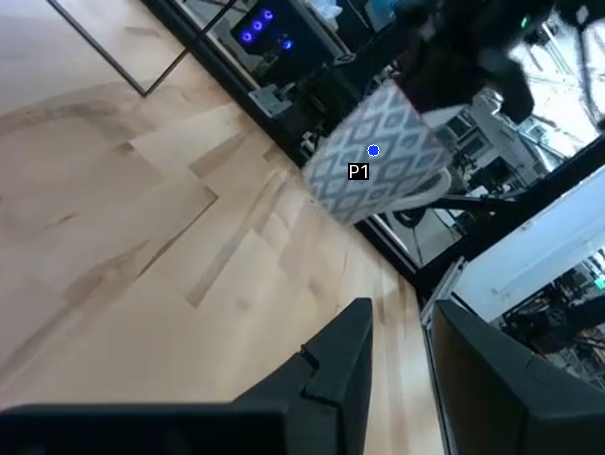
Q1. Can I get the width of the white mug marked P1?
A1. ~10.2cm

